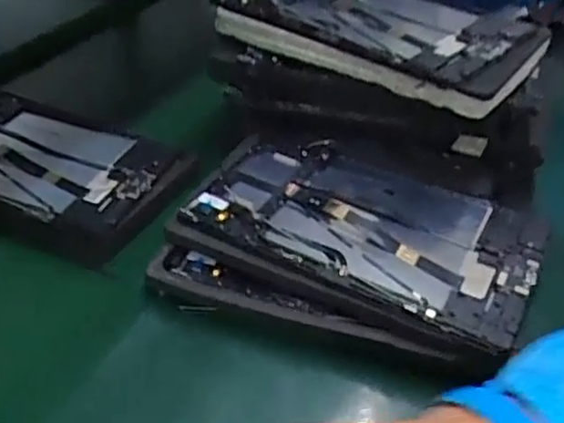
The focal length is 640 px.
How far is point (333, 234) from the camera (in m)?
0.47
